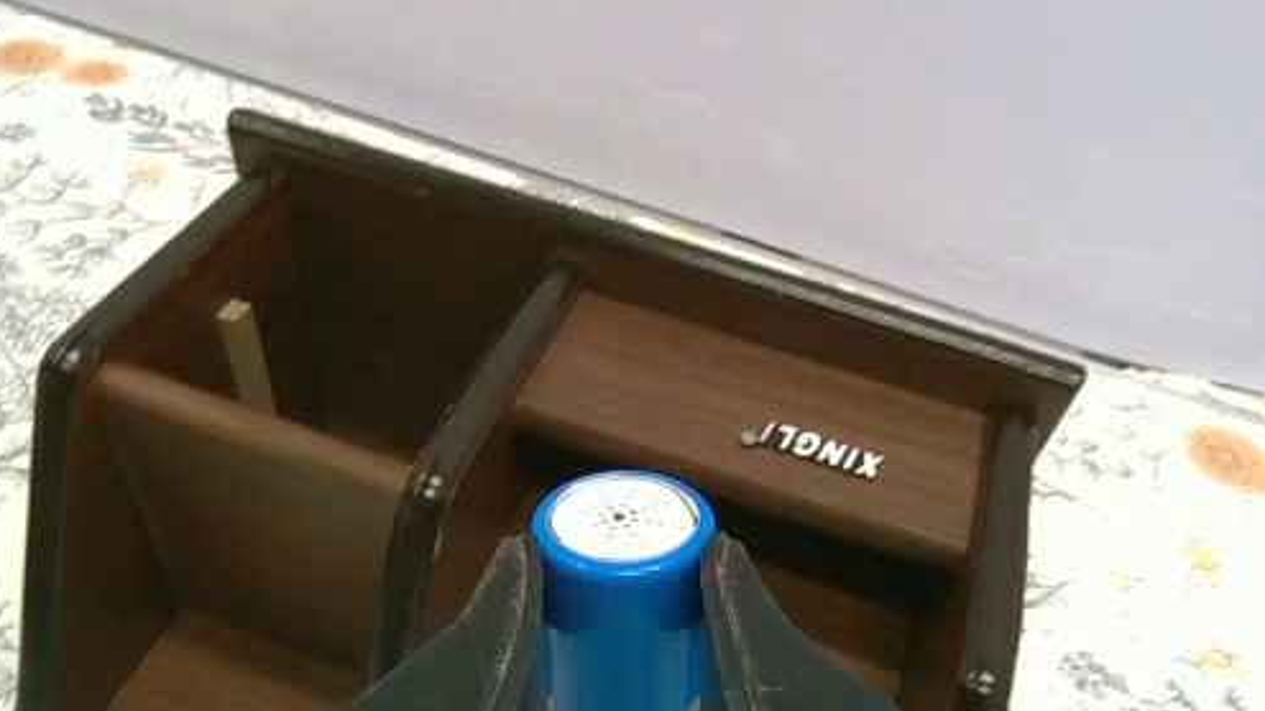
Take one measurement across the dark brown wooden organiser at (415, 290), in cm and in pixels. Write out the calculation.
True span ≈ 19.3 cm
Opposite edges: (39, 415), (1029, 466)
Apparent span = √((1029 - 39)² + (466 - 415)²) = 991 px
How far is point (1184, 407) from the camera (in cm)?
43.6
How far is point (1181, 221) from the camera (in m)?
0.439
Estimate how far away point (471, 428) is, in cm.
18.9
